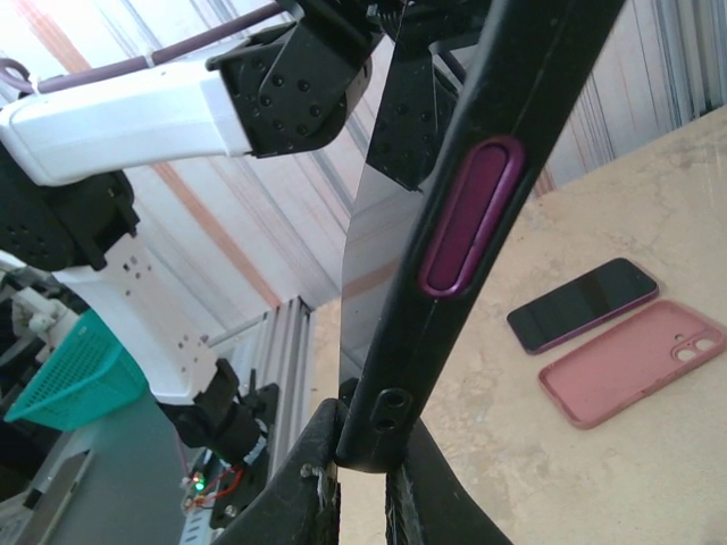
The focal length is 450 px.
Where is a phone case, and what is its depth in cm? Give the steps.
Position in the image: (665, 341)
Opposite edges: (557, 404), (705, 318)
Size in pixels = √((705 - 557)² + (404 - 318)²) = 171 px
Actual size ≈ 15.2 cm
Distance = focal length · actual size / size in pixels = 450 · 15.2 / 171 = 40.0 cm
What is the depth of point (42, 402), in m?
0.827
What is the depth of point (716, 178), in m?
0.528
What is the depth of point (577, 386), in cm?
41.8
